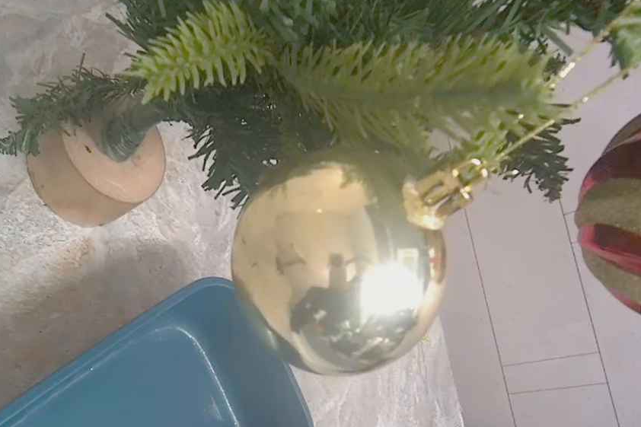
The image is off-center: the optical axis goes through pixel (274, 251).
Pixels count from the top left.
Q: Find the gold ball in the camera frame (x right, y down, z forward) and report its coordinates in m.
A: 0.018, -0.003, 0.120
